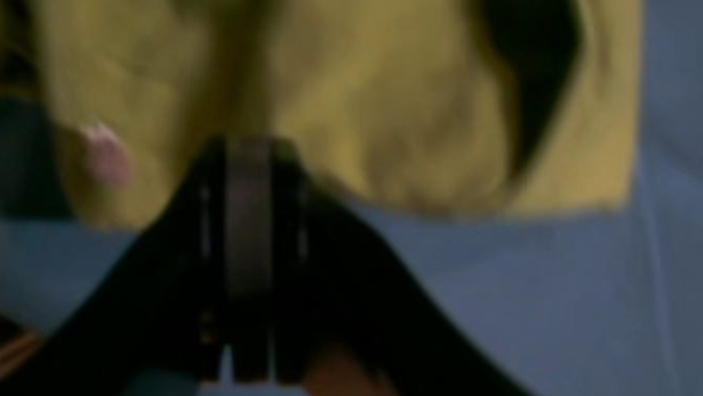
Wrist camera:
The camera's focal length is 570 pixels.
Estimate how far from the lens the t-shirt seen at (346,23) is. 149mm
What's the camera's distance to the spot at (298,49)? 147mm
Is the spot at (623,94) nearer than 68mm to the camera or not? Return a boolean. false
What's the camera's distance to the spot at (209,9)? 147mm
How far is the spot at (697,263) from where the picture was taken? 211mm
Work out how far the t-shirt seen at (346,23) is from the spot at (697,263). 147mm
